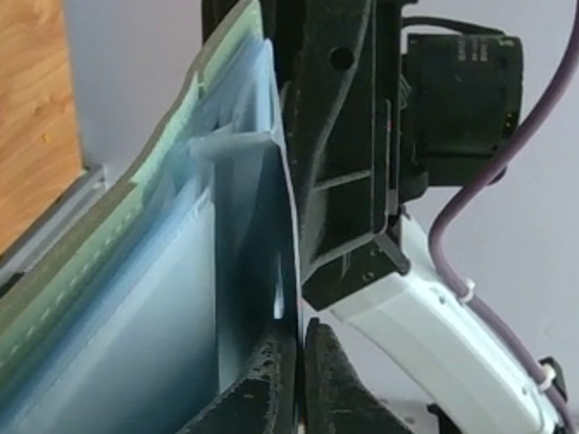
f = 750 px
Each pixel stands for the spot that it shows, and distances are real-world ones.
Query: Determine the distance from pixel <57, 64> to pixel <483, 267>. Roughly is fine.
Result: 467 millimetres or so.
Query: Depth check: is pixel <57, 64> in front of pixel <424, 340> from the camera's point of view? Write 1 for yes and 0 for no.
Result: 0
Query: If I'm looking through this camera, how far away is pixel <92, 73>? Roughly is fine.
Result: Maybe 734 millimetres.
